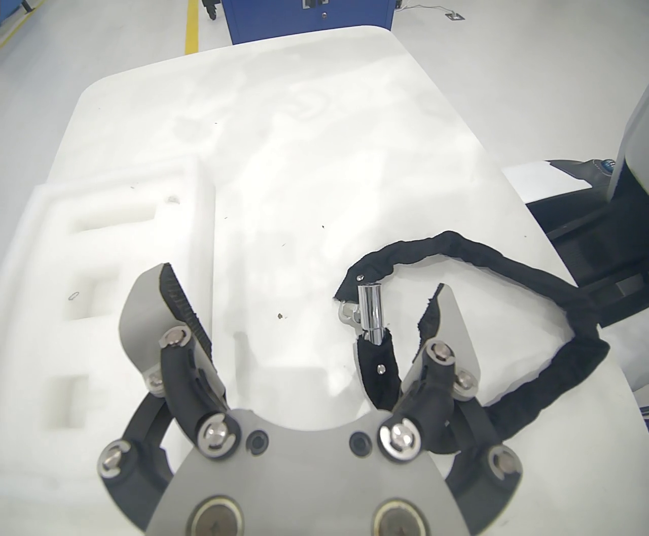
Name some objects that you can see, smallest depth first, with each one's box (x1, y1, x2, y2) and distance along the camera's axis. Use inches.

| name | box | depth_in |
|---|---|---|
| white foam block | [0, 159, 214, 505] | 6.8 |
| blue cabinet | [222, 0, 395, 44] | 30.6 |

